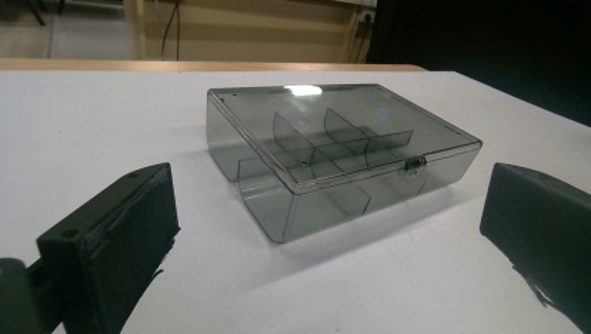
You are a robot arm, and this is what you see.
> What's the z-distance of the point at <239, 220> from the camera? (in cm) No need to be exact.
19 cm
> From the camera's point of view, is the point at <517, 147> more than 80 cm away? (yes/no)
no
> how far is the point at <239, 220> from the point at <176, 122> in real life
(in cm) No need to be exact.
13 cm
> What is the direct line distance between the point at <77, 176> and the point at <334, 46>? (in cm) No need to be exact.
186 cm
